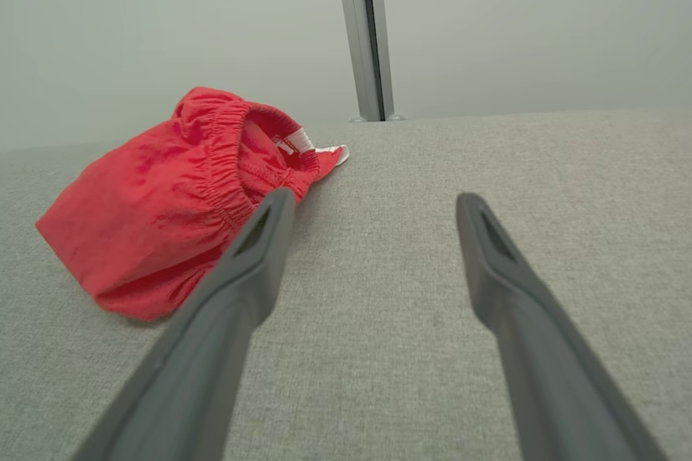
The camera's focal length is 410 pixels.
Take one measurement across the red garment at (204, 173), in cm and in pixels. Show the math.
Real span ≈ 15.2 cm
Opposite edges: (80, 283), (278, 109)
Apparent span = √((278 − 80)² + (283 − 109)²) = 264 px
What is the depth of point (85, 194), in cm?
21.8
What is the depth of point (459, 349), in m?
0.19
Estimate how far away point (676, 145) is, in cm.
32.7
